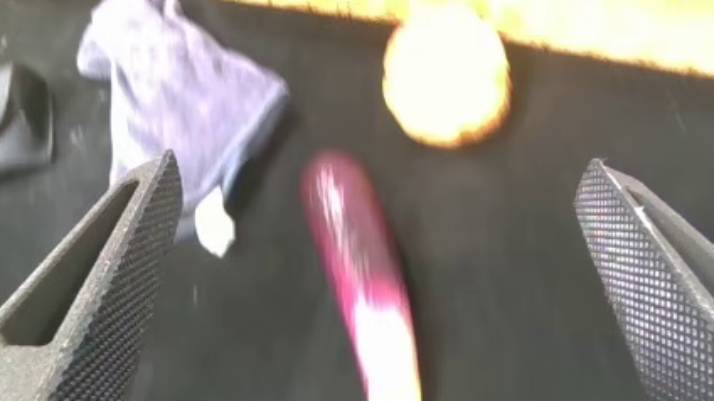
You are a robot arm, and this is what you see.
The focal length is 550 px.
Q: How far away does the burger at (445, 71) sit from the point where this was shot, in inches?
A: 12.5
Q: So how far away from us is the point at (172, 275) in this picture, in inches?
A: 13.0
Q: Answer this for the image: the point at (120, 319) closer to the camera than the eggplant at (359, 299)?
A: yes
Q: The point at (83, 123) nearer to the lens than the point at (677, 248)?
A: no
Q: Camera-to-point at (590, 24) range, in inches?
A: 13.6
Q: Kindly provide the distance between the eggplant at (359, 299) and the point at (120, 319). In inches, please.
A: 7.7
Q: Find out if the point at (458, 290) is farther than 7 inches from the camera
A: yes
